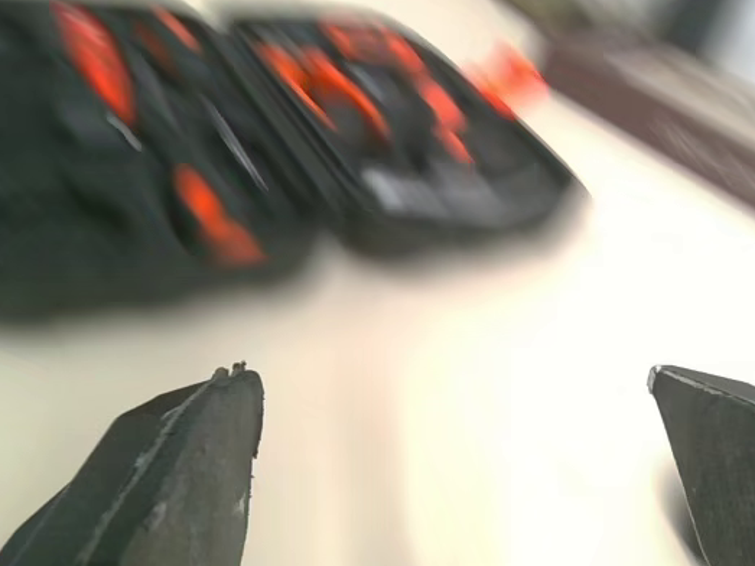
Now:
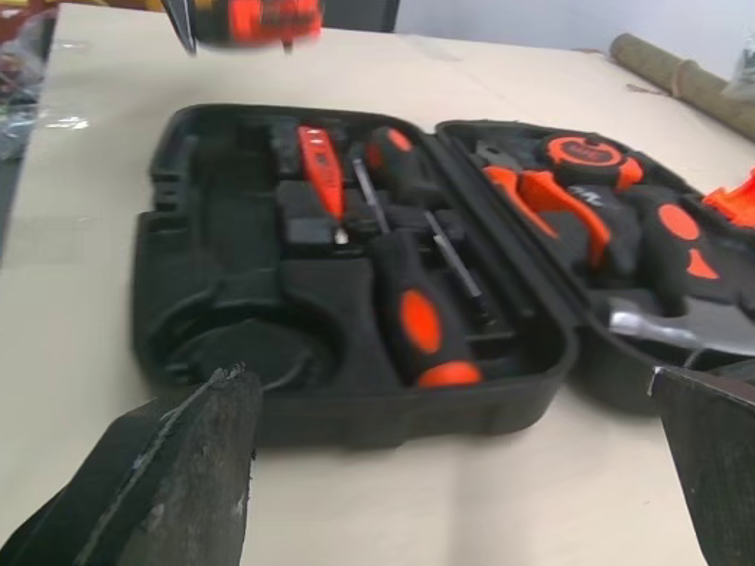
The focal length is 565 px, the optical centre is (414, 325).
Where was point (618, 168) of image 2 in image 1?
[399, 60]
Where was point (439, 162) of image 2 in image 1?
[226, 60]
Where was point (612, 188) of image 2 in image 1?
[392, 79]
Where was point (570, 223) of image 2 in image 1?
[351, 114]
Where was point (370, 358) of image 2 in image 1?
[163, 240]
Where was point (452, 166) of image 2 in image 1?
[239, 65]
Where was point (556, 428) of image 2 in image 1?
[335, 284]
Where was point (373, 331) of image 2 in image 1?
[165, 217]
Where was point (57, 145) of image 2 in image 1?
out of view
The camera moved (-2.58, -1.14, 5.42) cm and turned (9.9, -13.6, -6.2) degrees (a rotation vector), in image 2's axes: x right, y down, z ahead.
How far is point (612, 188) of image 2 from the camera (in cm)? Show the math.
Match in image 1: (392, 79)
Lens distortion: small
Without the rotation = (392, 79) rotated by (-9.9, 13.6, 6.2) degrees = (546, 190)
Disparity in x = 546 - 612 = -66 px
Pixels from centre = 546 - 414 = 132 px
Depth = (focal length · move right - pixels from centre · move ahead) / disparity = (565 · (-2.58) - 132 · 5.42) / (-66) = (-1457.7 - 715.44) / (-66) = -2173.14 / (-66) = 32.9 cm
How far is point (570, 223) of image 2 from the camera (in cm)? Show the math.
Match in image 1: (351, 114)
Lens distortion: small
Without the rotation = (351, 114) rotated by (-9.9, 13.6, 6.2) degrees = (503, 221)
Disparity in x = 503 - 570 = -67 px
Pixels from centre = 503 - 414 = 89 px
Depth = (focal length · move right - pixels from centre · move ahead) / disparity = (565 · (-2.58) - 89 · 5.42) / (-67) = (-1457.7 - 482.38) / (-67) = -1940.08 / (-67) = 29.0 cm
